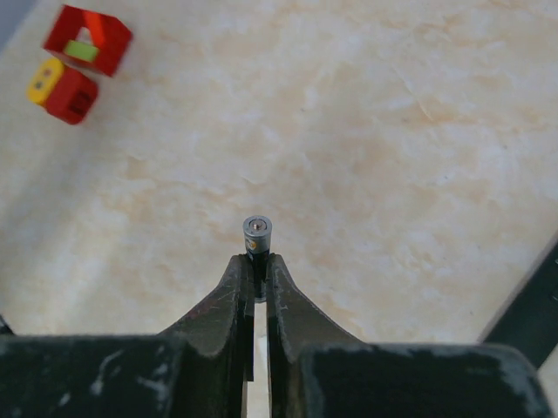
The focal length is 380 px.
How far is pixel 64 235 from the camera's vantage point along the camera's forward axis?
1.442 feet

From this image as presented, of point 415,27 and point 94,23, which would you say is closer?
point 415,27

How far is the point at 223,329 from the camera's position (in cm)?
7.8

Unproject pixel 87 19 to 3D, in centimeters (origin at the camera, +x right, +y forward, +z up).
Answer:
(-23.8, 45.9, 23.5)

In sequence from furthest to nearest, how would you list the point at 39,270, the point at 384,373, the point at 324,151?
the point at 39,270 → the point at 324,151 → the point at 384,373

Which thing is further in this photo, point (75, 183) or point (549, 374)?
point (75, 183)

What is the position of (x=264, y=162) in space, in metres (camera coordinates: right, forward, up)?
(-0.015, 0.388, 0.048)

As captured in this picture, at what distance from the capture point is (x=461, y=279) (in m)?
0.316

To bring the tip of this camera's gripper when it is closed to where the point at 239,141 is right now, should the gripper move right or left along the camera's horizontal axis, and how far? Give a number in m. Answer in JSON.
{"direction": "left", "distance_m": 0.035}

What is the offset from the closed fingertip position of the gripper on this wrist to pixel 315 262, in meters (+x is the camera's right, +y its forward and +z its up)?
(0.041, 0.203, -0.028)

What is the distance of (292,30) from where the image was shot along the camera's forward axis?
0.412 meters

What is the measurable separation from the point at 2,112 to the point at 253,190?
1.317 ft

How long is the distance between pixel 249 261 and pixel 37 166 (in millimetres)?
462

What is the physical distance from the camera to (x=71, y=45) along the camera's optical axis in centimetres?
47.7

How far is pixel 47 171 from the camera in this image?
18.44 inches

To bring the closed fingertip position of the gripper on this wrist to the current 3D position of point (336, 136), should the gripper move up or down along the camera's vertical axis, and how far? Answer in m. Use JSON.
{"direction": "up", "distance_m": 0.093}

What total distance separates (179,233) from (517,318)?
1.030ft

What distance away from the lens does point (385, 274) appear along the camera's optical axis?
333mm

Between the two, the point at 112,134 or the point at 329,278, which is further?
the point at 112,134

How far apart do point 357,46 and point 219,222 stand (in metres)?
0.229

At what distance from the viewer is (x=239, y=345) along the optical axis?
0.067 metres

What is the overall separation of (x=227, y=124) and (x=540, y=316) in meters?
0.331

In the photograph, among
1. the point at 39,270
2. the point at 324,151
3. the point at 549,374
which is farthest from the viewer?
the point at 39,270

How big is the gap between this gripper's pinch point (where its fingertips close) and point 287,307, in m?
0.058

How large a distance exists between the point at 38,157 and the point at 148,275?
0.235 metres

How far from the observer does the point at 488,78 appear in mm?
344

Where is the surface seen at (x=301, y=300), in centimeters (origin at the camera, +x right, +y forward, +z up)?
(0.6, 9.7, -2.4)
